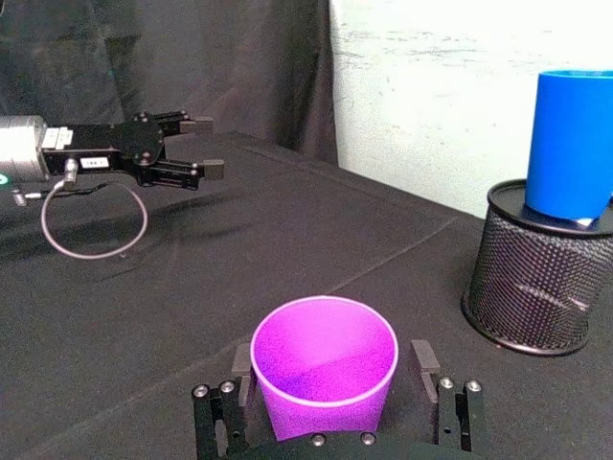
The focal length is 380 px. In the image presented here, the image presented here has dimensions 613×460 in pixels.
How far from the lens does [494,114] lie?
0.66m

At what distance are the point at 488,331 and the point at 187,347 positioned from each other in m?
0.22

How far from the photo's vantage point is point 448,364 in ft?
0.83

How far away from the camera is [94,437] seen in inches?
8.40

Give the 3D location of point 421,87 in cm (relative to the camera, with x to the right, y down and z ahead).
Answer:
(23.8, -29.4, 77.1)

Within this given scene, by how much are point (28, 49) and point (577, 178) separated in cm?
79.5

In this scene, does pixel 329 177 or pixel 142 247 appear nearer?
pixel 142 247

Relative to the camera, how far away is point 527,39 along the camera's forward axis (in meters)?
0.58

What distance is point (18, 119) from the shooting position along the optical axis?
12.22 inches

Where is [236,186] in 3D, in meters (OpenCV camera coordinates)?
(-0.103, -0.066, 0.560)

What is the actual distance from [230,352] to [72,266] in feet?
0.70

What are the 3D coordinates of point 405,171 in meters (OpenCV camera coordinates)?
(0.232, -0.138, 0.877)

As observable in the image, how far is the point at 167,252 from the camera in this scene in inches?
15.57

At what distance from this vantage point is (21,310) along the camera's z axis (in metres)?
0.32

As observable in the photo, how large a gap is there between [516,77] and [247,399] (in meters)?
0.68

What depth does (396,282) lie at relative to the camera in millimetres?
340

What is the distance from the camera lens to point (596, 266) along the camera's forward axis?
0.23m

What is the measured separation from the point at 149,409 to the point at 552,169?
28.3 centimetres

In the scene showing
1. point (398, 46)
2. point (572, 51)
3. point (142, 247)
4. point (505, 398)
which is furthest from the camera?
point (398, 46)

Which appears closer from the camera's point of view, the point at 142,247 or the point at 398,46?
the point at 142,247

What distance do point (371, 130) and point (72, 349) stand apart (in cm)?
80.5

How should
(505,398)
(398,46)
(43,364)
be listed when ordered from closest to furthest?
(505,398) → (43,364) → (398,46)

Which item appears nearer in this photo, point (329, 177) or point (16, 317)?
point (16, 317)
